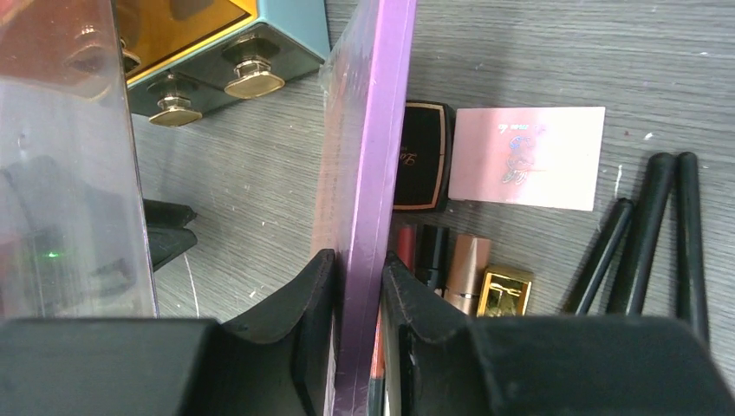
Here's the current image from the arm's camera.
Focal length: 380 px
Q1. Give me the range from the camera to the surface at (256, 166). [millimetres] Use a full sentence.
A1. The camera sees the surface at (256, 166) at a depth of 298mm.

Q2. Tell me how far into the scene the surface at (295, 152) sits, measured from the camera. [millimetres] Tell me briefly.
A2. The surface at (295, 152) is at a depth of 280mm.

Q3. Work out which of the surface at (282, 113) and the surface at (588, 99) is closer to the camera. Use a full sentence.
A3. Between the surface at (588, 99) and the surface at (282, 113), the nearer to the camera turns out to be the surface at (588, 99).

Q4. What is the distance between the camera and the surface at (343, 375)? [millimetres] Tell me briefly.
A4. Measured from the camera, the surface at (343, 375) is 123mm away.

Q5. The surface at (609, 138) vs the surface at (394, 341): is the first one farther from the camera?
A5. Yes.

